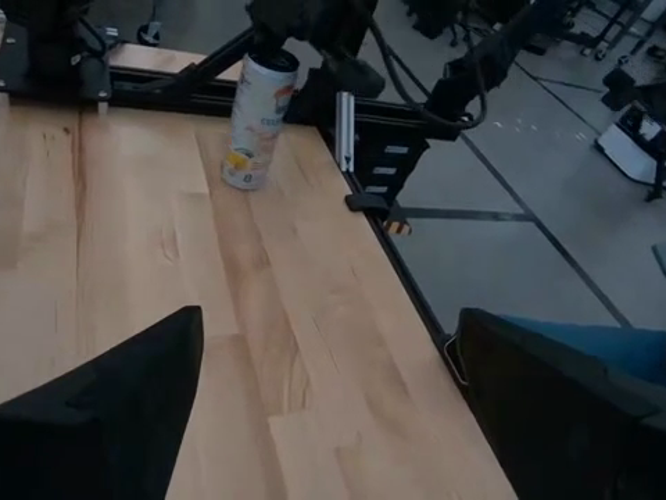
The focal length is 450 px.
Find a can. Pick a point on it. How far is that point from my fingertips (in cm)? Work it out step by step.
Where the fingertips would meet: pixel (343, 333), depth ≈ 11.0 cm
Can: pixel (265, 88), depth ≈ 45.0 cm
Forward = object depth - fingertip depth = 45.0 - 11.0 = 34.0 cm
Right of the fingertips ≈ -4.6 cm
Down from the fingertips ≈ -18.6 cm
Distance = √(forward² + right² + down²) = √(34.0² + (-4.6)² + (-18.6)²) = 39.0 cm
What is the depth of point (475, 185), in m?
2.508
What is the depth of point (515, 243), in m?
2.215
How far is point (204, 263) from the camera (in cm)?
45.0
